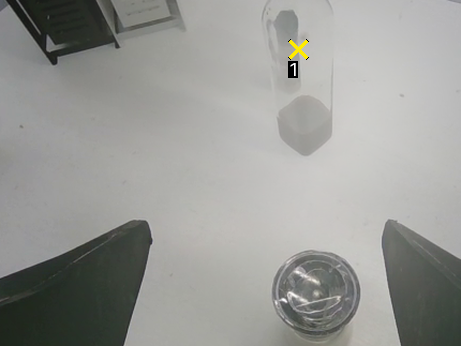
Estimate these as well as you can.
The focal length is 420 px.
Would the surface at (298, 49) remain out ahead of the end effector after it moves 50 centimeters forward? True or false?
False

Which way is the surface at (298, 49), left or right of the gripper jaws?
I'd say right.

